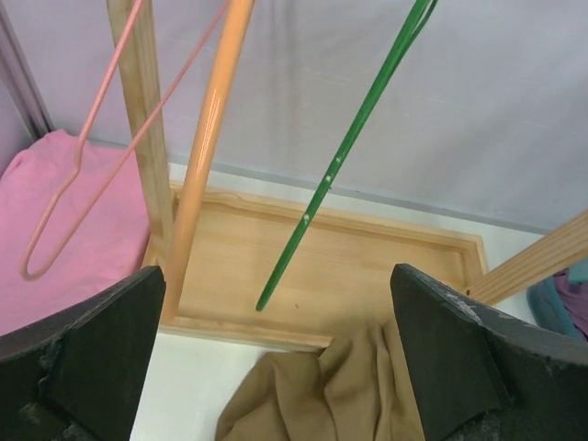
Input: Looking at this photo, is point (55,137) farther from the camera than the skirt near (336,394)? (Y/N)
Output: Y.
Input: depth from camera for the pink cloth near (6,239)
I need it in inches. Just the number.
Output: 21.6
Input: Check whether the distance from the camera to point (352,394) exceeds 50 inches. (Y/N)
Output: N.
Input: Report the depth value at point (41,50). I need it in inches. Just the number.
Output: 22.8
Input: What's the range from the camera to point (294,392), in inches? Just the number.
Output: 21.5
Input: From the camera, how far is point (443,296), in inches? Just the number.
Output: 4.2
